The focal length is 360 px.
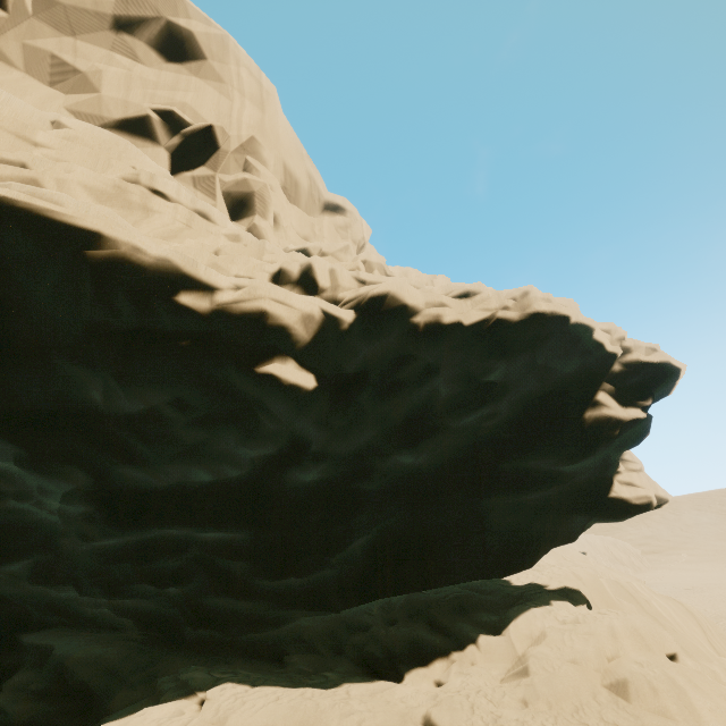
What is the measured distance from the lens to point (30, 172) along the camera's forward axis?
8234mm

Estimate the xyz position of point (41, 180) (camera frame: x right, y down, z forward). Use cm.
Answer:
(-741, -419, 836)

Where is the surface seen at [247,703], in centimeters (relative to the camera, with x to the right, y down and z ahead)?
(-211, 623, 664)

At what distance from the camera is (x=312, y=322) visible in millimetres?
7254

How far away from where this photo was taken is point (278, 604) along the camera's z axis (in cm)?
1001

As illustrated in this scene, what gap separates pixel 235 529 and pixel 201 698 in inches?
119

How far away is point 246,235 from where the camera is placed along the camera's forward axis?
36.8 feet

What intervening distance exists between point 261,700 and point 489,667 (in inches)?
221

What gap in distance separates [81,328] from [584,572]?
19.8m

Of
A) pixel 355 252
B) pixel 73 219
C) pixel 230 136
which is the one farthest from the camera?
pixel 355 252

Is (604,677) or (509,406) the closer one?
(604,677)

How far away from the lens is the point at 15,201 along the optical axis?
5.20 meters

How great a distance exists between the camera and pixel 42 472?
7.27 meters

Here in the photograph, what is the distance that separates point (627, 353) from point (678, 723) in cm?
877

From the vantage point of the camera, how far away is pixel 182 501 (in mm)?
8258

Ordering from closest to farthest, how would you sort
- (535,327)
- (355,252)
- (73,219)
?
(73,219) < (535,327) < (355,252)

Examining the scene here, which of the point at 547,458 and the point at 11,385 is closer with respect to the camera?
the point at 11,385

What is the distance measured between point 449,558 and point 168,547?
848 cm

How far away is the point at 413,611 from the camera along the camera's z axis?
12445mm

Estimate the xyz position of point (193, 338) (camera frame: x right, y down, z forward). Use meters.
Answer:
(-3.00, -0.43, 6.41)

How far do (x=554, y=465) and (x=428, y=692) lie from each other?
7123 mm

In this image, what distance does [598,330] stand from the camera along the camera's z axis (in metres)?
10.4

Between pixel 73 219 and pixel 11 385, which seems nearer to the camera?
pixel 73 219
